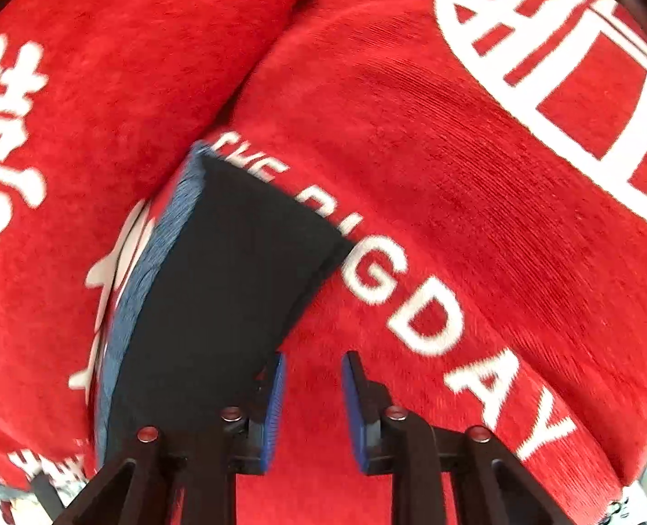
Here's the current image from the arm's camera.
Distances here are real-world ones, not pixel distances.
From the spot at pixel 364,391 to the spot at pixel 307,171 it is 16.0 cm.
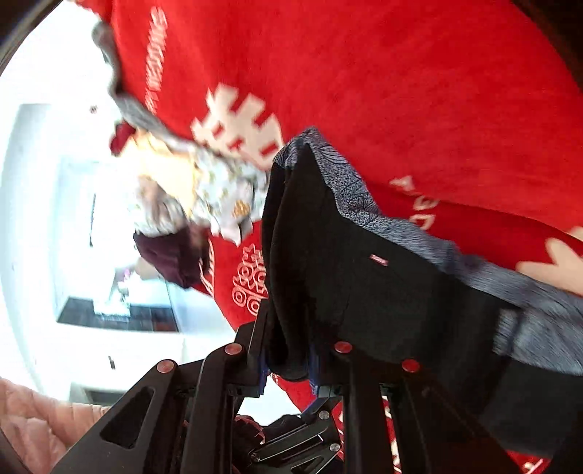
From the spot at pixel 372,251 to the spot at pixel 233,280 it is 53.8 cm.
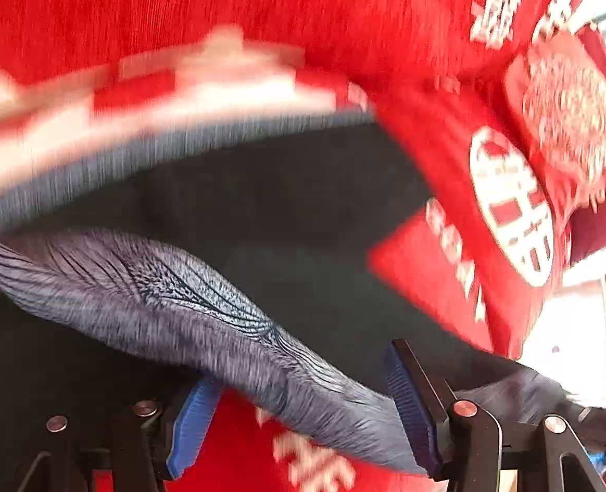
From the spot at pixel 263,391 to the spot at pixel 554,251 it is 58.4 cm.
